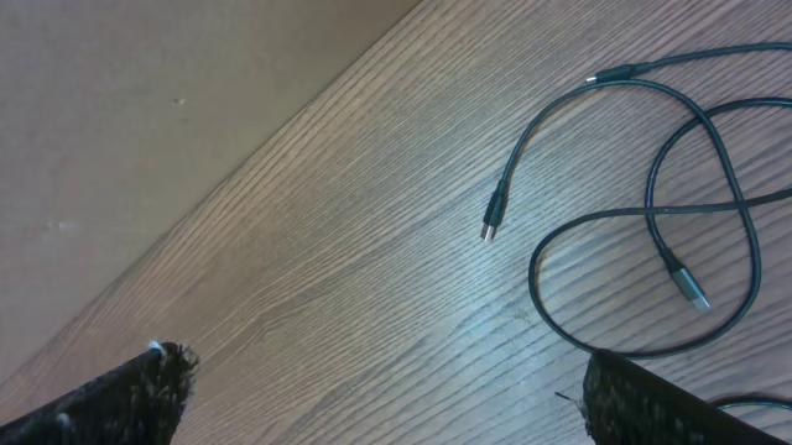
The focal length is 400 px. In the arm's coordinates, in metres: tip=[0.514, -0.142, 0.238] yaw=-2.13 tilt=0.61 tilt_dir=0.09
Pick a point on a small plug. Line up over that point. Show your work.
Small plug: at (493, 215)
Spot straight below the gripper: (513, 277)
Error right in the picture ~ -0.015 m
Error up in the picture ~ 0.051 m
Picture right, in the arm's axes = (cos(yaw), sin(yaw)) = (cos(-2.13), sin(-2.13)) = (-0.531, -0.848)
Picture up, in the arm's axes = (-sin(yaw), cos(yaw)) = (0.848, -0.531)
Move = error right * picture right + error up * picture up = -0.015 * (-0.531, -0.848) + 0.051 * (0.848, -0.531) = (0.051, -0.014) m
Target = tip + move = (0.514, -0.142) + (0.051, -0.014) = (0.565, -0.156) m
Distance to move = sqrt(0.051**2 + (-0.014)**2) = 0.053 m
Lined up already (within 0.02 m)? 0.053 >= 0.02, so no
